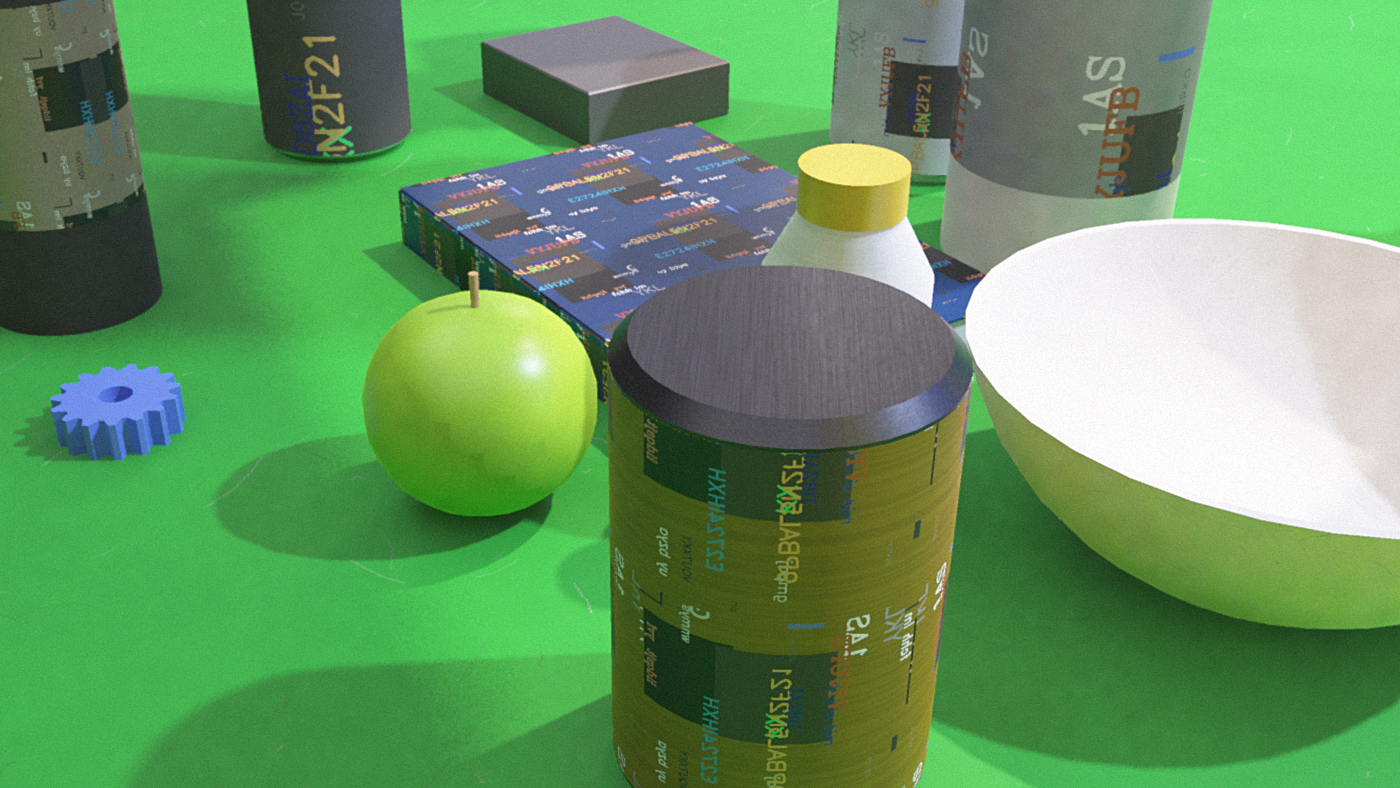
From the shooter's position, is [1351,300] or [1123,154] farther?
[1123,154]

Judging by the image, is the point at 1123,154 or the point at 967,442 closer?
the point at 967,442

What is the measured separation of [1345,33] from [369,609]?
709 millimetres

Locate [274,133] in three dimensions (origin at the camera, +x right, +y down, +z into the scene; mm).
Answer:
(-188, -115, 677)

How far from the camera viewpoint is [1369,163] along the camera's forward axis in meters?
0.702

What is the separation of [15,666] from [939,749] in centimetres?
23.0

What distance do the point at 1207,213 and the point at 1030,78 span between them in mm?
149

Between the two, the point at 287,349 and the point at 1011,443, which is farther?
the point at 287,349

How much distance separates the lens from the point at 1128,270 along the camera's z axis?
48.6 centimetres

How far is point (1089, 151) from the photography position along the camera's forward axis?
54.7 centimetres

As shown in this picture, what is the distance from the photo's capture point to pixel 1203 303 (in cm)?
49.0

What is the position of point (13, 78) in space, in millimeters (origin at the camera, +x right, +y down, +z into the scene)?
(-219, -101, 489)

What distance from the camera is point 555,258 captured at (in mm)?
542

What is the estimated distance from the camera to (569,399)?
0.421 meters

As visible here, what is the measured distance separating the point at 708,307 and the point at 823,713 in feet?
0.284

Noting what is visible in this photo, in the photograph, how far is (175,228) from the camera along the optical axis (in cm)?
61.6

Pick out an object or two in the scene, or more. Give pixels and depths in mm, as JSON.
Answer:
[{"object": "box", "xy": [604, 79], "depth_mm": 703}, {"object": "bowl", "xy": [1209, 409], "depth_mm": 483}]

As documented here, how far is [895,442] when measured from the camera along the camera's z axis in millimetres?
284
